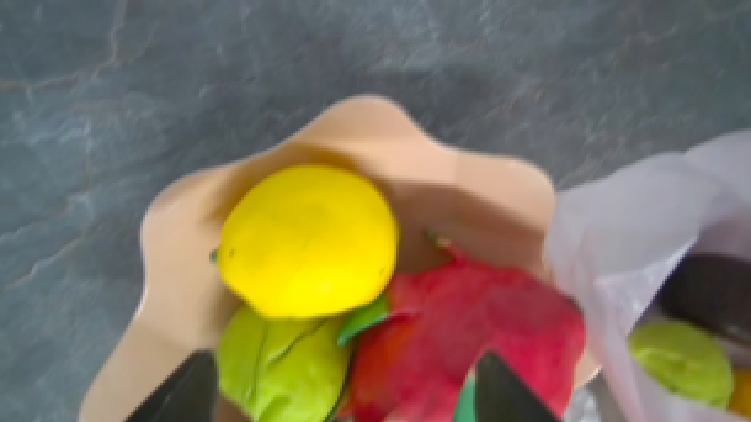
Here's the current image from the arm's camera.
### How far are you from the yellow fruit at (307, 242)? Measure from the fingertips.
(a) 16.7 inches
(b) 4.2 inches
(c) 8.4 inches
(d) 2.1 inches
d

